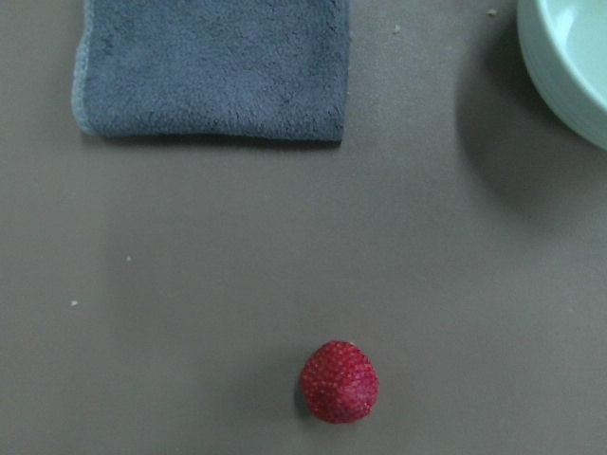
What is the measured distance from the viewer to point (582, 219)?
19.9cm

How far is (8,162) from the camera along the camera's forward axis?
209 millimetres

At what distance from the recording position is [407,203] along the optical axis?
0.662ft

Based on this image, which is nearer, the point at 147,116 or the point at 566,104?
the point at 566,104

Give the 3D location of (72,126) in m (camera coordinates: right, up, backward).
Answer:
(-0.111, 0.048, -0.209)

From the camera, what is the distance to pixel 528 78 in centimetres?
20.6

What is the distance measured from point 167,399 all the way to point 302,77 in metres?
0.157

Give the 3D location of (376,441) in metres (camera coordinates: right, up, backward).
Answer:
(0.031, -0.094, -0.192)

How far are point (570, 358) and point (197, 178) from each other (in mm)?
187

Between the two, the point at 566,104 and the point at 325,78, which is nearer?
the point at 566,104

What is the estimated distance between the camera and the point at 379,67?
208 mm

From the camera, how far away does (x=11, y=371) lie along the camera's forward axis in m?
0.199

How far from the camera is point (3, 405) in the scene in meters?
0.198

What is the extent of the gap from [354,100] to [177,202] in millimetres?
96

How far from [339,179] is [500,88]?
8.7 centimetres

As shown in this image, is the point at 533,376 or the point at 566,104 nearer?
the point at 566,104

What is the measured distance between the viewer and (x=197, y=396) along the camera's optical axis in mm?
196

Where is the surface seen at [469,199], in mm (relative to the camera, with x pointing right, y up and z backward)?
(75, 12, -201)

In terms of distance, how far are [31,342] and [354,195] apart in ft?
0.533

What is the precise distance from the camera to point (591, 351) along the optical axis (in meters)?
0.193

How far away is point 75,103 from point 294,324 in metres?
0.138
